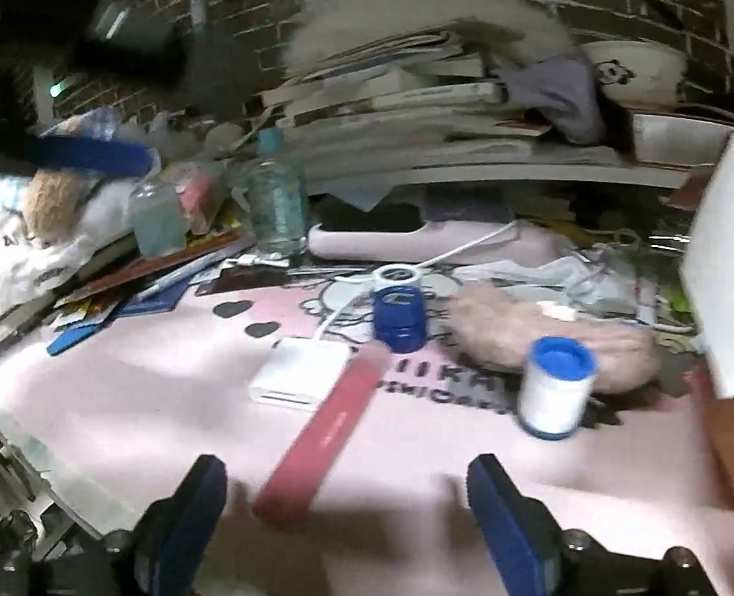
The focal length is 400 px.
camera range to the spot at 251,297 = 28.7 cm.
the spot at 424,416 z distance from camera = 17.0 cm.
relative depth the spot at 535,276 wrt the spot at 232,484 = 13.3 cm.
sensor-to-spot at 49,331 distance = 26.7 cm.
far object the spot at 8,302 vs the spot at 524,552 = The spot at 8,302.
